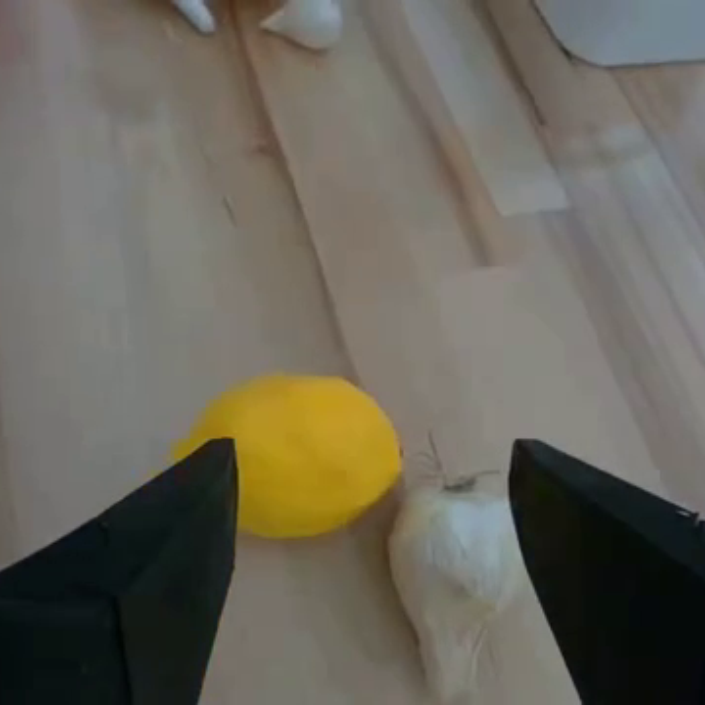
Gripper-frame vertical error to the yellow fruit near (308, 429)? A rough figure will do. 0.03 meters down
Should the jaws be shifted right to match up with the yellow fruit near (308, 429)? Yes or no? No
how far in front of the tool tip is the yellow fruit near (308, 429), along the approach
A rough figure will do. 0.07 meters
